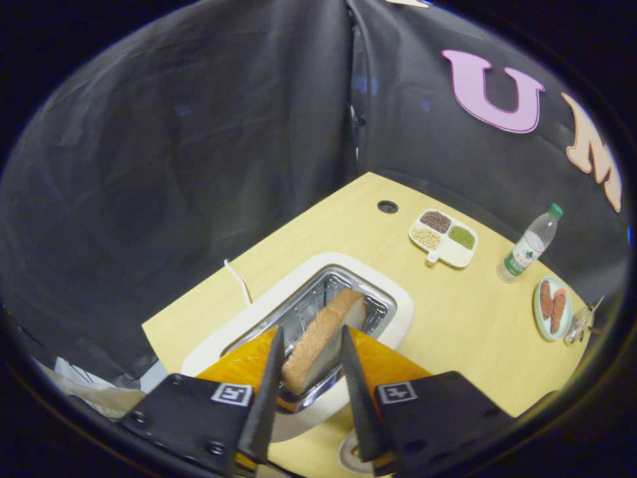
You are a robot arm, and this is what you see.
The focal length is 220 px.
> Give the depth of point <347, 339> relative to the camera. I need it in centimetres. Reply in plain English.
11.6 centimetres or so.
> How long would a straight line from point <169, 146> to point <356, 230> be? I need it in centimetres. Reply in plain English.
They're about 48.7 centimetres apart.
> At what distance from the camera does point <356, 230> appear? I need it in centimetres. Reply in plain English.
Point <356, 230> sits about 45.9 centimetres away.
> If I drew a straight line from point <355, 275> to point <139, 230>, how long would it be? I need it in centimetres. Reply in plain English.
Close to 55.3 centimetres.
